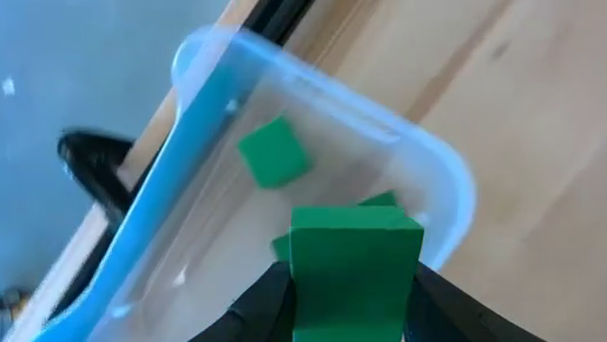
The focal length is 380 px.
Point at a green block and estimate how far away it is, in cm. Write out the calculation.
Pixel: (271, 151)
Edges: (259, 129), (288, 181)
Size in the image = sqrt((288 - 259)^2 + (181 - 129)^2) = 60 px
Physical size: about 3.3 cm
Distance from the camera = focal length * physical size / size in the image = 380 * 3.3 / 60 = 20.9 cm
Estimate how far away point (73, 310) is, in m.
0.234
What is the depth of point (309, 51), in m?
0.234
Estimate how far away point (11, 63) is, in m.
1.264
